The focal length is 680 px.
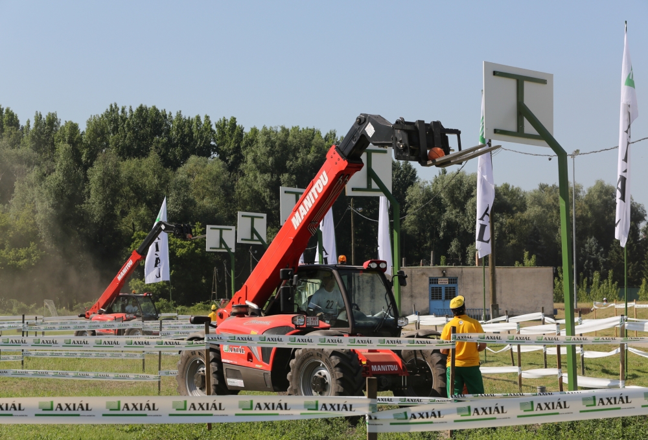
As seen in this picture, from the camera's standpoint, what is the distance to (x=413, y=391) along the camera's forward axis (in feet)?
31.1

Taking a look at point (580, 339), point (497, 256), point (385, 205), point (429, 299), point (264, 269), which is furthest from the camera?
point (497, 256)

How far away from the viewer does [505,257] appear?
220 feet

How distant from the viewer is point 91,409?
5.46m

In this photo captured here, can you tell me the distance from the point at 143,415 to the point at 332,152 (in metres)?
5.77

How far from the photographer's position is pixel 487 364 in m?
17.2

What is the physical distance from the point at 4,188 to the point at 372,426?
61.2 m

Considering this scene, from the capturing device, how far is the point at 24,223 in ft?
177

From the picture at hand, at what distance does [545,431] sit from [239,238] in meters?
16.8

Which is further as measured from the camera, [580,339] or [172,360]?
[172,360]

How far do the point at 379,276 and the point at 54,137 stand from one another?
2427 inches

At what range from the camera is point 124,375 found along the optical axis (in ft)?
39.2

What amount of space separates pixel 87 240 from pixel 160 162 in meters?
11.3

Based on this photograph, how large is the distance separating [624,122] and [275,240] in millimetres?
7540

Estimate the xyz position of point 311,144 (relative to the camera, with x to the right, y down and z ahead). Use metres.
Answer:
(-1.26, -7.58, 67.50)

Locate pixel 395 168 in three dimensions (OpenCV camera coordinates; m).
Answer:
(7.69, -5.57, 72.56)

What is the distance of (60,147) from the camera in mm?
61250

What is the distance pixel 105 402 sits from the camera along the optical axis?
5.46 meters

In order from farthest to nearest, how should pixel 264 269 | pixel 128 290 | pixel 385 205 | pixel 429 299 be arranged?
pixel 128 290
pixel 429 299
pixel 385 205
pixel 264 269

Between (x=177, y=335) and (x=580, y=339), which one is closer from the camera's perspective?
(x=580, y=339)

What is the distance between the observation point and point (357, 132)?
10023 mm

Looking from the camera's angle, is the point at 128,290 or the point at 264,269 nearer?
the point at 264,269

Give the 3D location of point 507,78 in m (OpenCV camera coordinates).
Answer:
(2.54, -1.96, 9.38)
